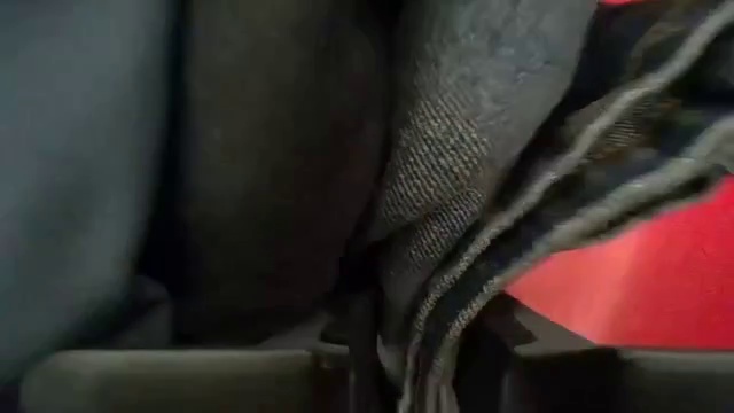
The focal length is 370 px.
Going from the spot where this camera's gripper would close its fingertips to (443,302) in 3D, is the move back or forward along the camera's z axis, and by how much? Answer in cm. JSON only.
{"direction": "back", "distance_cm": 2.8}

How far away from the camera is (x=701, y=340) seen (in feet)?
0.635

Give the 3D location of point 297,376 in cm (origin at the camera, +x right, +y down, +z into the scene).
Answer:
(-0.7, 1.6, 3.4)

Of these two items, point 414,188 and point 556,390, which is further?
point 414,188

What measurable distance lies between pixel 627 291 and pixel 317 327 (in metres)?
0.197

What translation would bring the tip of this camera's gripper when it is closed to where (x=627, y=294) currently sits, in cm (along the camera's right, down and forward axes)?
(12.6, 2.7, 8.5)

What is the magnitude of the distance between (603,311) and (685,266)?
0.169ft

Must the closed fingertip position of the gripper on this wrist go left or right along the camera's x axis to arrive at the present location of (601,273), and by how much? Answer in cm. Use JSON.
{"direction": "right", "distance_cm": 11.1}

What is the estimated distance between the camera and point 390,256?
85mm

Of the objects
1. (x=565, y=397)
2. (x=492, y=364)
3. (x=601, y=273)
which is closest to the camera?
(x=565, y=397)

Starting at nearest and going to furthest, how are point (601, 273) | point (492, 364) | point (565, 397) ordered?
point (565, 397) → point (492, 364) → point (601, 273)

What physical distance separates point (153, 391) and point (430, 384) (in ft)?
0.206

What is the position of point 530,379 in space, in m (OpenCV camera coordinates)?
(0.024, 0.025, 0.054)

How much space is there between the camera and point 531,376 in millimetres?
54

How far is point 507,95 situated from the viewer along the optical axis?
72mm

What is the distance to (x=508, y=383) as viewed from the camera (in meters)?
0.061

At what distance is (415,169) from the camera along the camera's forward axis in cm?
7.7

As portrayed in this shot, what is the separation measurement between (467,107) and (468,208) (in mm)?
21

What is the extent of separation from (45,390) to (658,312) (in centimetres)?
24.7

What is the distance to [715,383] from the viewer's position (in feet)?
0.111

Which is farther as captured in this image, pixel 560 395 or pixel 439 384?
pixel 439 384

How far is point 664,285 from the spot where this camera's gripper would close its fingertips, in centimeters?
17.2

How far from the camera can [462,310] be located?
0.078 metres

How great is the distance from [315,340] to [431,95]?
5.0 centimetres

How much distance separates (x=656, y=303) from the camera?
19.5 cm

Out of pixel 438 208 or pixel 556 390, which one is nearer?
pixel 556 390

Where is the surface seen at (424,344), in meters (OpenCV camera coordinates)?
(0.013, 0.030, 0.083)
